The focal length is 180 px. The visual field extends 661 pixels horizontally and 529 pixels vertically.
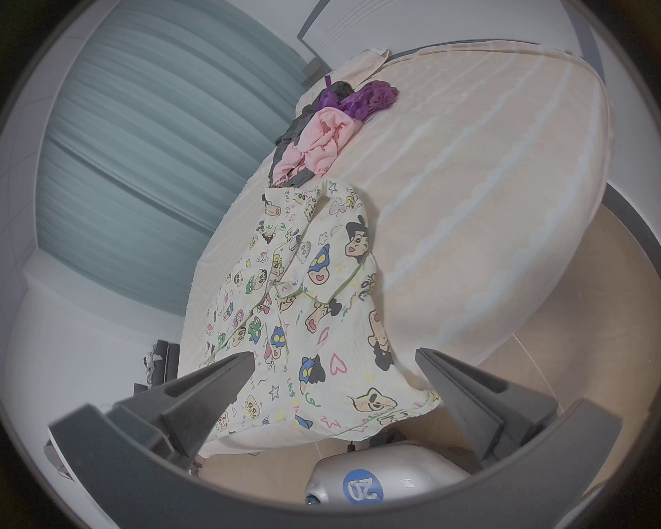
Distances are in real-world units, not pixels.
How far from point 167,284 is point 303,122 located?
2.421 metres

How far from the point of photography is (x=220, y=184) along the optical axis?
4.500ft

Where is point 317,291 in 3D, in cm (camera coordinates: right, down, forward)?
(-1.5, 3.4, 23.1)

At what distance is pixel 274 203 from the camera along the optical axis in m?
0.403

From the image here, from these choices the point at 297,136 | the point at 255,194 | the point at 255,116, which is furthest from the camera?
the point at 255,116

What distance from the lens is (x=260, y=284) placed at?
14.13 inches

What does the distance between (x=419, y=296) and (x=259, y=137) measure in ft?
5.570

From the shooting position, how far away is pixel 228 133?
3.718ft

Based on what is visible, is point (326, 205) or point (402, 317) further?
point (326, 205)

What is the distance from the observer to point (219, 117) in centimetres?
101.8

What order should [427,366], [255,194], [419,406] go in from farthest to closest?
[255,194]
[419,406]
[427,366]

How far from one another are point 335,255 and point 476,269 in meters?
0.153

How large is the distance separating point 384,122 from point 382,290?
0.372 meters

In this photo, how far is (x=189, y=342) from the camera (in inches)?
28.22

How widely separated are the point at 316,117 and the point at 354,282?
413 millimetres

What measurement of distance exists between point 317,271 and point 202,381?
18.5 cm

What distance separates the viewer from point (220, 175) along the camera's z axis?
132.5cm

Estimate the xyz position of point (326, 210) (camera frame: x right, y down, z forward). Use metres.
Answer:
(-0.006, -0.097, 0.312)

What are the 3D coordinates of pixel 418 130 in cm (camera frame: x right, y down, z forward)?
(15.2, -23.1, 24.1)

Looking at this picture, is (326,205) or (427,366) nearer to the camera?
(427,366)

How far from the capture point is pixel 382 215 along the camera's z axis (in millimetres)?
227

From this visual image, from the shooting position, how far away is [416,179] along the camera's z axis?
0.209m
